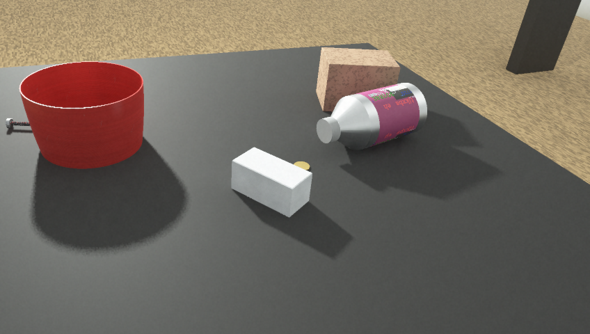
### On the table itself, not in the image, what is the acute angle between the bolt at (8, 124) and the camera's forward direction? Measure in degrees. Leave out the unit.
82

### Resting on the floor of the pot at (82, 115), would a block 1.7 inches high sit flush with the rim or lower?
yes

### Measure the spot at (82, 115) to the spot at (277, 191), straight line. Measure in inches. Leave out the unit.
8.4

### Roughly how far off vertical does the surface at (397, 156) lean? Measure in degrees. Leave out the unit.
90

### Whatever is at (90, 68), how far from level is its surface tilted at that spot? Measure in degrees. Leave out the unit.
89

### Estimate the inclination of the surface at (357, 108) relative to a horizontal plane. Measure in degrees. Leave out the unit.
42

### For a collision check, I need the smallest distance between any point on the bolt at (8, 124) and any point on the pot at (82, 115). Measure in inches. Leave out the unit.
0.6

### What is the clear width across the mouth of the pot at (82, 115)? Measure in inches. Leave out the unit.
4.9

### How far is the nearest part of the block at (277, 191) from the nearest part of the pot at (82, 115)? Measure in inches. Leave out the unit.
5.0

